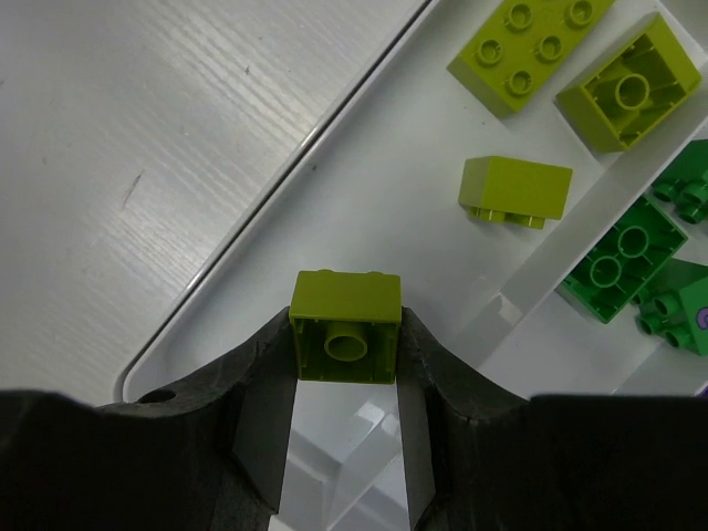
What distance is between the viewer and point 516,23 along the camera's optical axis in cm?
15.5

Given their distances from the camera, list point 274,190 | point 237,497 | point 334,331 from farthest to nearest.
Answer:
point 274,190 → point 334,331 → point 237,497

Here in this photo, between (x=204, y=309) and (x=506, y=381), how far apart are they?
0.471ft

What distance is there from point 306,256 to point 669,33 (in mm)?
166

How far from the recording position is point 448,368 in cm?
9.1

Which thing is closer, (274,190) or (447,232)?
(274,190)

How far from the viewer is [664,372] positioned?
0.644ft

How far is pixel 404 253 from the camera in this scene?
0.631 ft

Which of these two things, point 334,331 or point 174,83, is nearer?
point 334,331

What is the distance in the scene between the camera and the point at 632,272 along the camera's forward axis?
0.587 ft

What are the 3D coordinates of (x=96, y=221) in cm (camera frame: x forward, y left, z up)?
(18.6, 11.5, 1.8)

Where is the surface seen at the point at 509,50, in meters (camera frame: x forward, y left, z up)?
(0.160, -0.055, 0.079)

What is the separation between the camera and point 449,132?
0.184 meters

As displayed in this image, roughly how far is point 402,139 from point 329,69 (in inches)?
1.66

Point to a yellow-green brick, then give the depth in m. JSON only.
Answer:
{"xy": [345, 341], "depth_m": 0.135}

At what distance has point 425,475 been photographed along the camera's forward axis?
2.75 inches

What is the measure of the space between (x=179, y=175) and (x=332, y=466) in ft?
0.498

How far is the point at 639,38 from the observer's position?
6.33 inches
